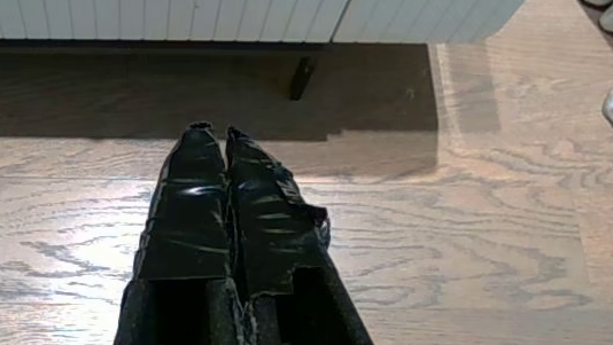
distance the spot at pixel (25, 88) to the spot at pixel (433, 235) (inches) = 17.3
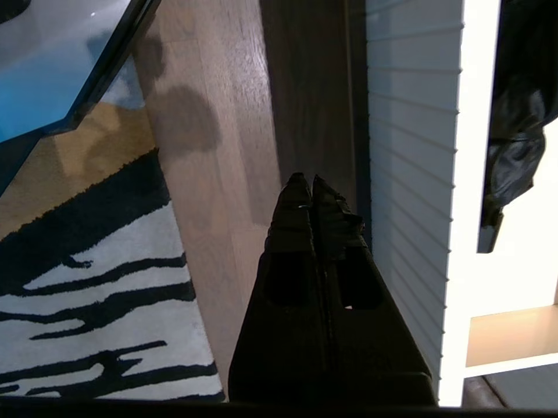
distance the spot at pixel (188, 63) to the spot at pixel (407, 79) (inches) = 15.5
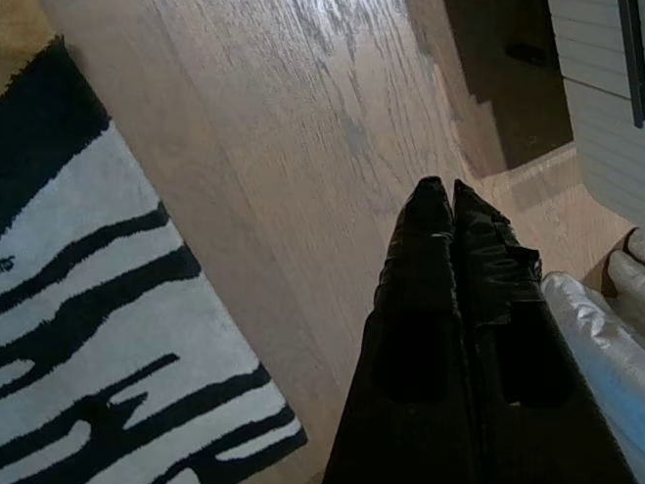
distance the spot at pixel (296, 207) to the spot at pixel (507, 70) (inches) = 11.9
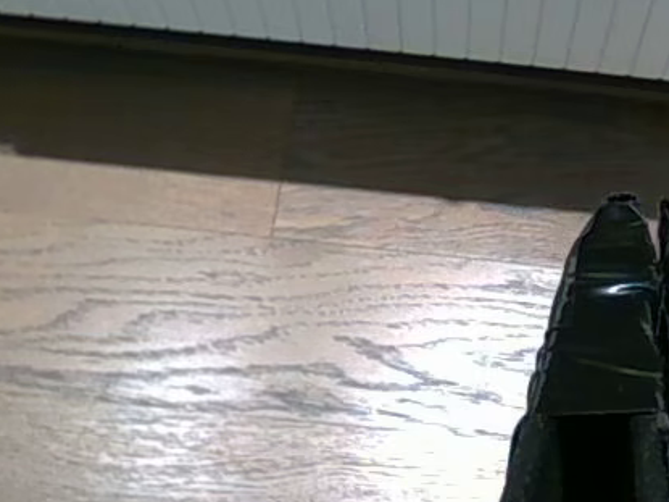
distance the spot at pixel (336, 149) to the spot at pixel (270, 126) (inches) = 2.1
